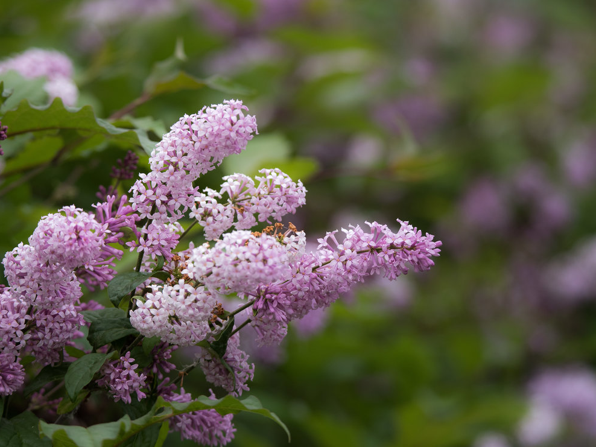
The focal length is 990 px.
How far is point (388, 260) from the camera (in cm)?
41.1
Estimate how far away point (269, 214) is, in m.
0.419
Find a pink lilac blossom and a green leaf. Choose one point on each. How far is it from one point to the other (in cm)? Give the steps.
Pink lilac blossom: pixel (190, 157), depth ≈ 40.9 cm
Green leaf: pixel (148, 418), depth ≈ 40.4 cm
Difference across the image ≈ 10.9 cm
Depth difference = 40.9 − 40.4 = 0.5 cm
Total distance = √(difference across the image² + depth difference²) = √(10.9² + 0.5²) = 10.9 cm
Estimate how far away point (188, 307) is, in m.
0.393
